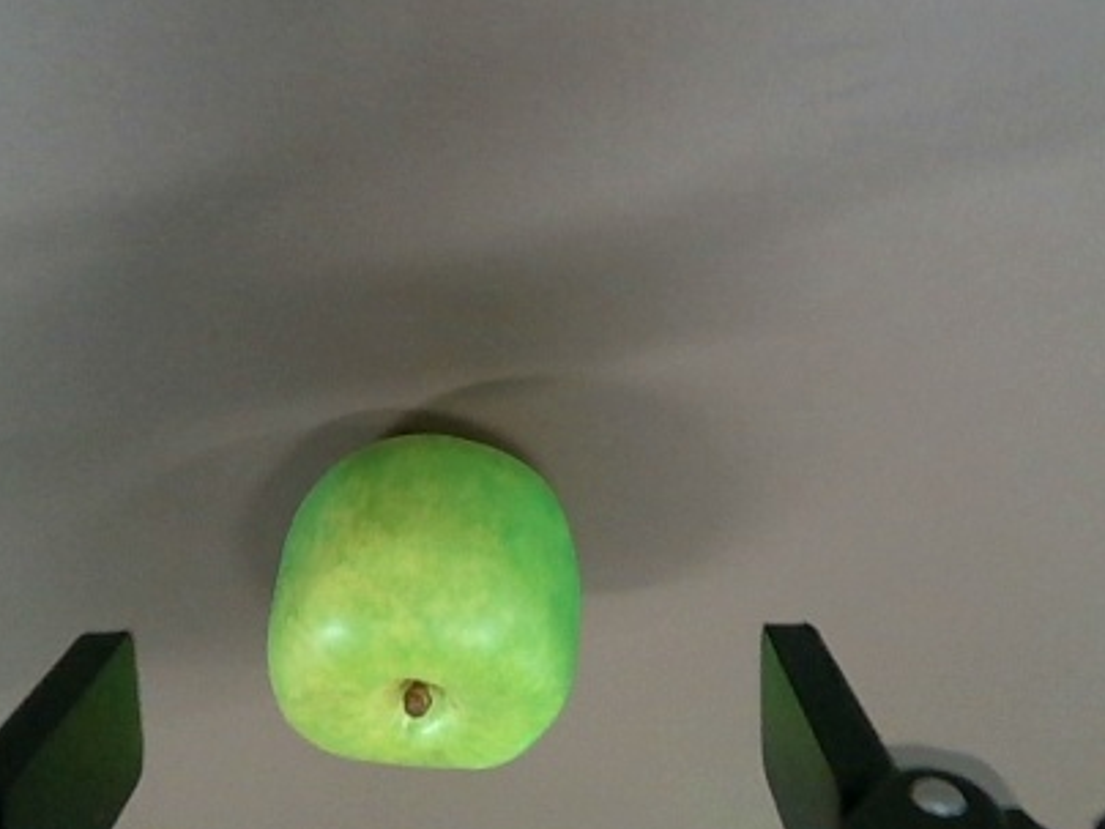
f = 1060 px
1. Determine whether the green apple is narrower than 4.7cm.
No.
